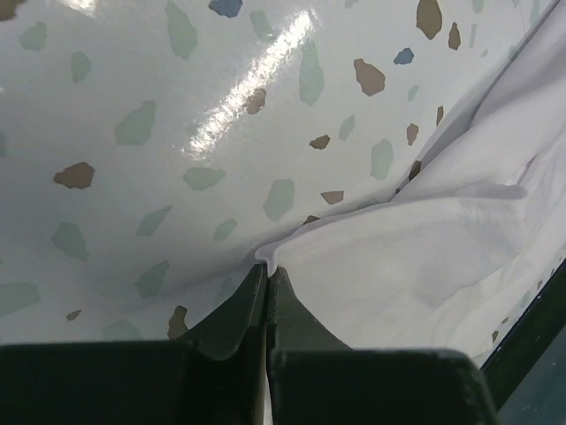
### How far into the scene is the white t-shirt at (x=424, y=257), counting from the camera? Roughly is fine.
19 centimeters

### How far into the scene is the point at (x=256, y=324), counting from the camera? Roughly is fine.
9 centimeters

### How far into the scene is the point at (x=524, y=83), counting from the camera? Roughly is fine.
19 centimeters

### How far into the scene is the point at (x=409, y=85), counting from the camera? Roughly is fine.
16 centimeters

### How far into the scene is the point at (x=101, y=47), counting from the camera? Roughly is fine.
10 centimeters

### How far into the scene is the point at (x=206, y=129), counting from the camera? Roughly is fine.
12 centimeters

